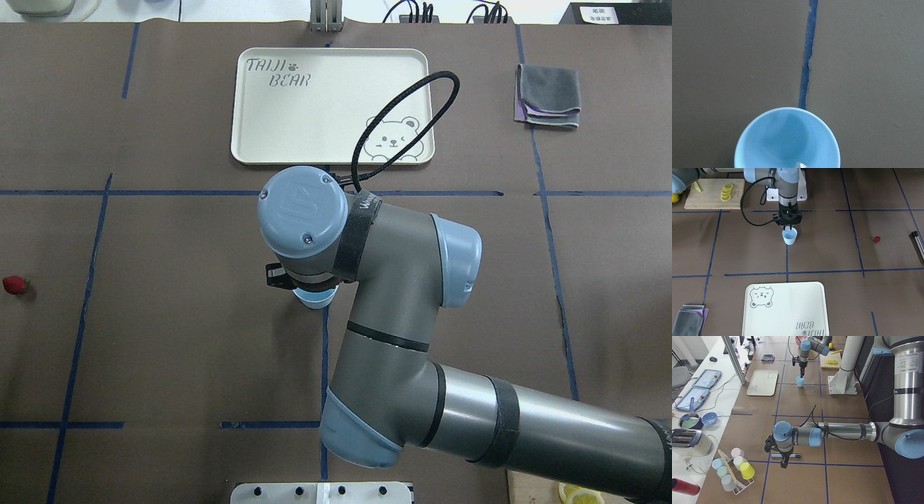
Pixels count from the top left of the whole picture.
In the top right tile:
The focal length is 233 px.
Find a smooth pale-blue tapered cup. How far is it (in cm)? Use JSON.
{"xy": [774, 149], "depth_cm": 24.7}
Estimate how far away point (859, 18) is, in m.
0.264
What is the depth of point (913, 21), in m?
0.266
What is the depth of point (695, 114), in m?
0.251
